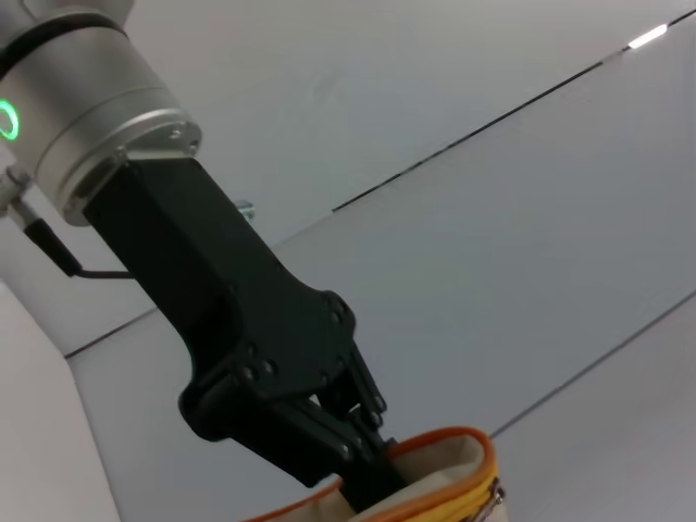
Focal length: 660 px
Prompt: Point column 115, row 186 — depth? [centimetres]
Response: About 21.7 centimetres.

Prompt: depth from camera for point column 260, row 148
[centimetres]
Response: About 80.6 centimetres.

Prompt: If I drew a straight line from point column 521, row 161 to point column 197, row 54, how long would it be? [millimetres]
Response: About 443 millimetres.

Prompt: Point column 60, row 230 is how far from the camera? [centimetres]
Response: About 73.6 centimetres.

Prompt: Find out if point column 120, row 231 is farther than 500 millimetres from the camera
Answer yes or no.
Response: No.

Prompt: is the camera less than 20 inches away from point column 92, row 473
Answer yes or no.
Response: No.

